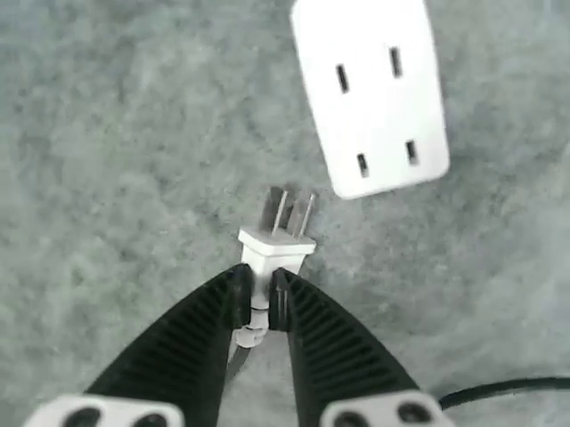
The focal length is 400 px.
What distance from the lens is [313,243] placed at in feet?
0.421

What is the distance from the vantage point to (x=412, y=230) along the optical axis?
0.128m

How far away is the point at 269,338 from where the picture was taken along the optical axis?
0.486 ft

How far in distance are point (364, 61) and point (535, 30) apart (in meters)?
0.049

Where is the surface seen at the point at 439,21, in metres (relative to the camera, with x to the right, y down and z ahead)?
(0.037, -0.048, 0.101)

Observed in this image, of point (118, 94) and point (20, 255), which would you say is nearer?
point (118, 94)

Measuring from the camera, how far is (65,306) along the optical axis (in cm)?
14.1

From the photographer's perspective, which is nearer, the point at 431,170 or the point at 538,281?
the point at 431,170

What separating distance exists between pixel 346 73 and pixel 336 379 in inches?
2.65

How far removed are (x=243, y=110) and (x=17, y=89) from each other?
61mm

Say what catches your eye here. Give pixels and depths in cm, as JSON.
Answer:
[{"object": "grey carpet", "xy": [107, 133], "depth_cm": 11.5}, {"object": "outlet block", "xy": [372, 96], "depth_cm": 9.3}]

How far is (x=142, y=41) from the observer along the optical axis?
4.09 inches

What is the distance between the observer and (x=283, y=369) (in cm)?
15.5

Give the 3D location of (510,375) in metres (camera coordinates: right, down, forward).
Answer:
(0.085, 0.064, 0.158)

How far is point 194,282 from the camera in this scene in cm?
13.7

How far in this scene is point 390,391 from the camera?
8.2cm

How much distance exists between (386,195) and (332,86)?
0.043 metres
